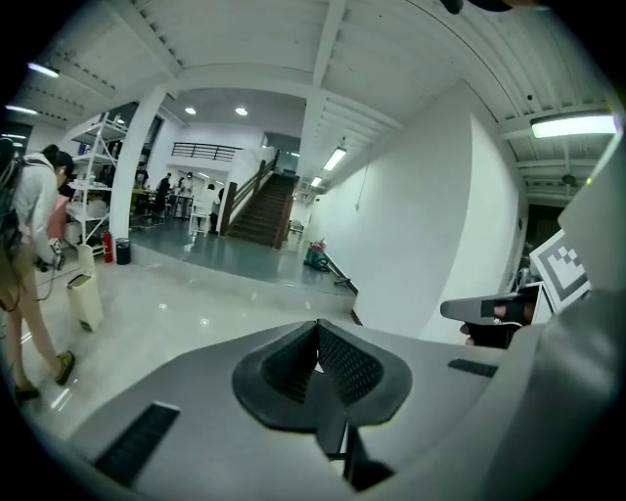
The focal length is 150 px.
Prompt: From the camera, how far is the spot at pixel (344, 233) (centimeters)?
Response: about 292.2 centimeters

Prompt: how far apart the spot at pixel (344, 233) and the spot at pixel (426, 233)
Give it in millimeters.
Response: about 1880 millimeters

